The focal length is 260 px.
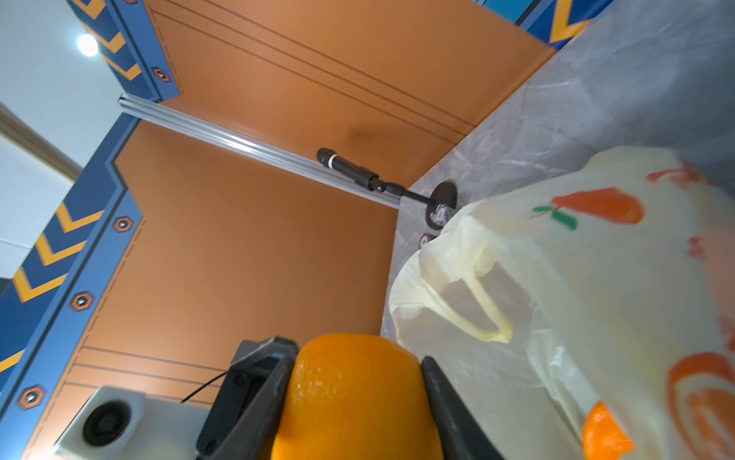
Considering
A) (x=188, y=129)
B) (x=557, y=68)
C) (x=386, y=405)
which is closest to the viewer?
(x=386, y=405)

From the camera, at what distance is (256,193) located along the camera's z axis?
84.8 centimetres

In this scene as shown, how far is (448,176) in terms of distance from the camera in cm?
65.4

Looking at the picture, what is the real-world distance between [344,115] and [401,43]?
23.6cm

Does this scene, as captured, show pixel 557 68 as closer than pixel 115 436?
No

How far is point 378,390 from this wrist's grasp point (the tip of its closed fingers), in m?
0.021

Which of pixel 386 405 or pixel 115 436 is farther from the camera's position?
pixel 115 436

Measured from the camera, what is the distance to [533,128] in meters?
0.432

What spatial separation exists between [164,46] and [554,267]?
84.9cm

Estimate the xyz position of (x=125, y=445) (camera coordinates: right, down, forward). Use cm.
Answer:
(-14.7, 13.1, 16.2)

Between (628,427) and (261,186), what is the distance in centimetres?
89.2

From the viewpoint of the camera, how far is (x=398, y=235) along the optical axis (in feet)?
2.880

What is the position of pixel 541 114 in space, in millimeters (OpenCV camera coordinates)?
(301, -167, 422)

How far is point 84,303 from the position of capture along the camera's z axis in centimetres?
64.3

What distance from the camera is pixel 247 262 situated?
0.781m

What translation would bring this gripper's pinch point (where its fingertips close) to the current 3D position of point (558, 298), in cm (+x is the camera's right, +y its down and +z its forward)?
(9.4, -1.8, 2.6)

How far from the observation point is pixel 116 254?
0.691m

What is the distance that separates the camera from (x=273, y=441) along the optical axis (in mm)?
69

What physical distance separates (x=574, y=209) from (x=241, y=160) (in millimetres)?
905

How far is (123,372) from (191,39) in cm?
76.0

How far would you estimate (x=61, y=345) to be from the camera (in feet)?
1.996

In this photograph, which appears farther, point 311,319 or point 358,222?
point 358,222

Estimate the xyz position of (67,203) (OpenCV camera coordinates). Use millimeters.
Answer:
(-784, -49, 690)

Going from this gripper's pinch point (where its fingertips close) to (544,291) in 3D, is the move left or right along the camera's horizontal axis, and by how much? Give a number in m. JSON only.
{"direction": "right", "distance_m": 0.090}

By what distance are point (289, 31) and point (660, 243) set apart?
617 mm

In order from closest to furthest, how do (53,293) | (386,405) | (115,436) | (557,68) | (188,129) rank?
(386,405) < (115,436) < (557,68) < (53,293) < (188,129)

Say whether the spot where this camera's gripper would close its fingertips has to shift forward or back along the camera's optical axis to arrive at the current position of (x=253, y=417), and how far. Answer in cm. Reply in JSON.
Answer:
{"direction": "back", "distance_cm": 2.8}
